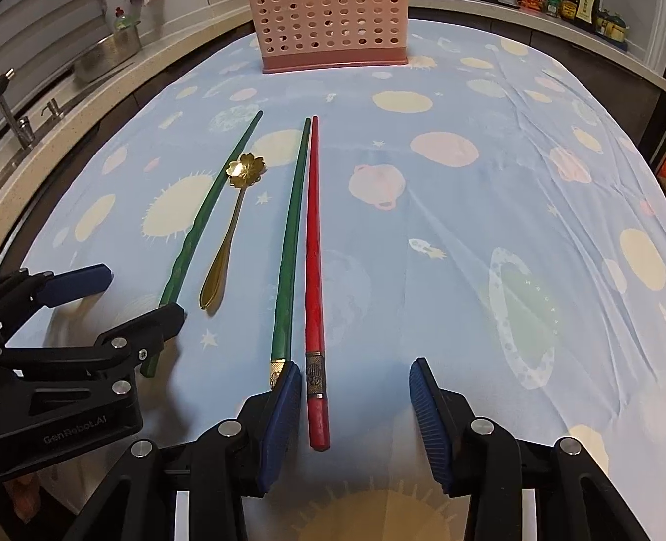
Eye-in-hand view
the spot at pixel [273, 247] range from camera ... 16.5 centimeters
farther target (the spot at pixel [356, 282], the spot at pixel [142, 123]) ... the spot at pixel [142, 123]
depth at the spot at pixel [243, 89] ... 30.7 centimeters
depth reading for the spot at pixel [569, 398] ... 9.9 centimeters
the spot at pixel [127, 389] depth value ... 8.0 centimeters
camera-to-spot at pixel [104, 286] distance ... 16.6 centimeters
